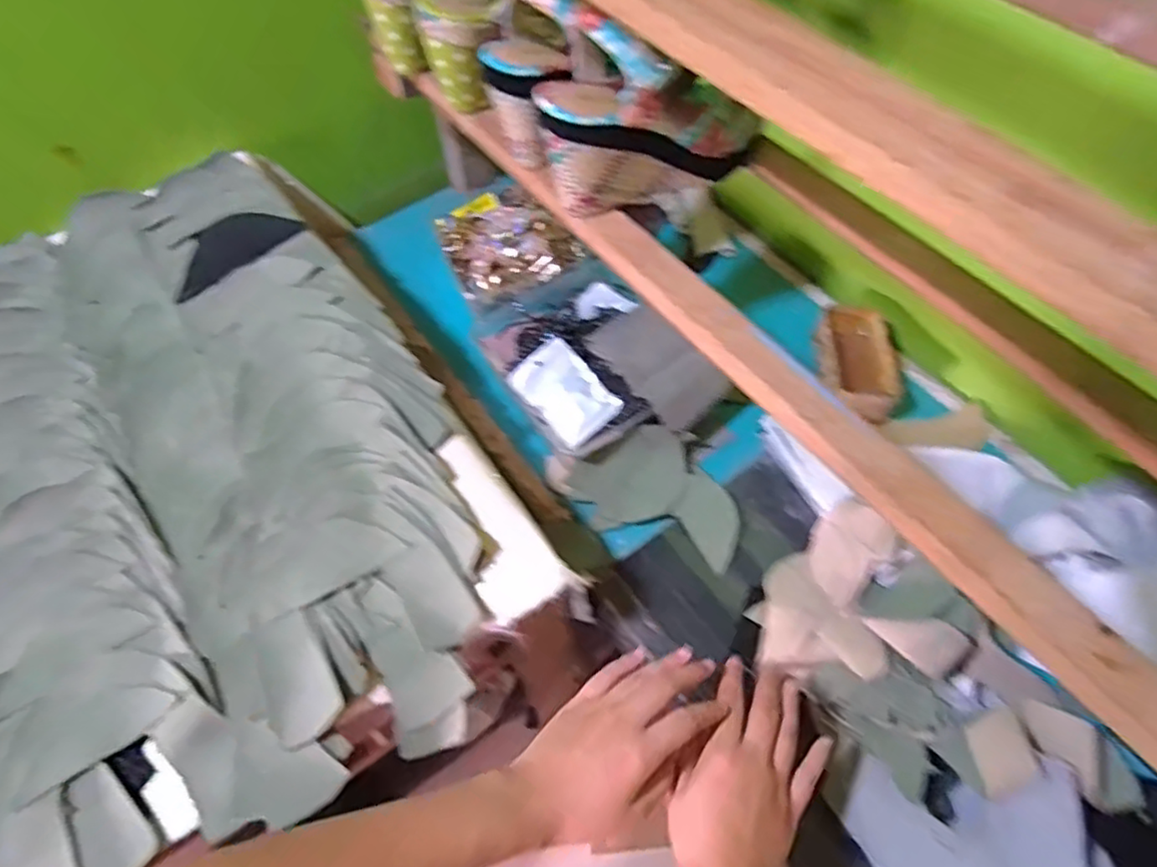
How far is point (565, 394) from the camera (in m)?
0.657
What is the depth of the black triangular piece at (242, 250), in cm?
67.3
